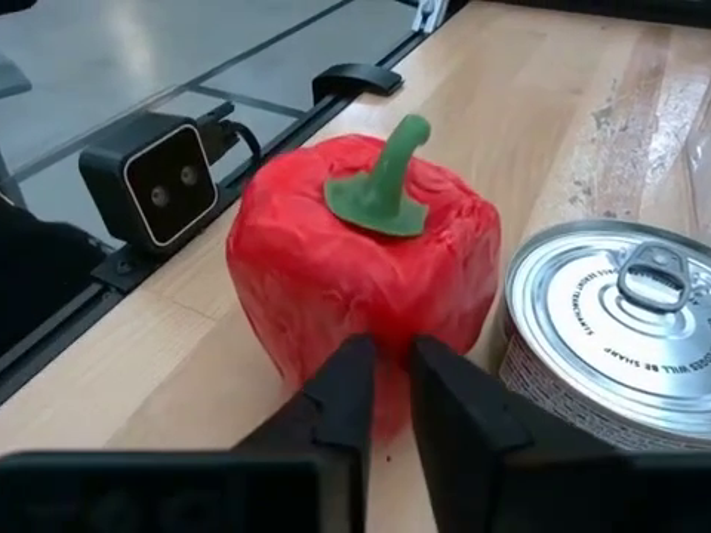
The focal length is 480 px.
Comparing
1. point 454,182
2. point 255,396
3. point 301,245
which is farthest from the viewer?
point 255,396

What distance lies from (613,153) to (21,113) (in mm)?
2425

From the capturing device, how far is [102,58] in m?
2.451

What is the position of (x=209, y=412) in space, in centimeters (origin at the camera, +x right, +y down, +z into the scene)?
(-5.0, 5.0, 16.2)

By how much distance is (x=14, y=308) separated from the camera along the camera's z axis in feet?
1.514

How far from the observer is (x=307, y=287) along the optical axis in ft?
0.331

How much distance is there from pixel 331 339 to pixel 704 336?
11.6cm

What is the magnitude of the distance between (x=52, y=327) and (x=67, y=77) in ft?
8.622

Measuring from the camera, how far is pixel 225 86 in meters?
2.202

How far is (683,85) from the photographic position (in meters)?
0.349

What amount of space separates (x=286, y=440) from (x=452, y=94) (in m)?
0.324

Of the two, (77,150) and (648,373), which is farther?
(77,150)

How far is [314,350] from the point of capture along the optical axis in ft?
0.362

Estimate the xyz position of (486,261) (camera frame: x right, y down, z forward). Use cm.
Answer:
(3.2, -0.1, 11.8)

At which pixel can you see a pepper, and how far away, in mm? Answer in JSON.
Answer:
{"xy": [325, 267], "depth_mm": 98}

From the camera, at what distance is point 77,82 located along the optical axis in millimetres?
2242

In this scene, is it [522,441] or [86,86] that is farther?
[86,86]

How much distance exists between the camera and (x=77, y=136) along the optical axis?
1.867 metres
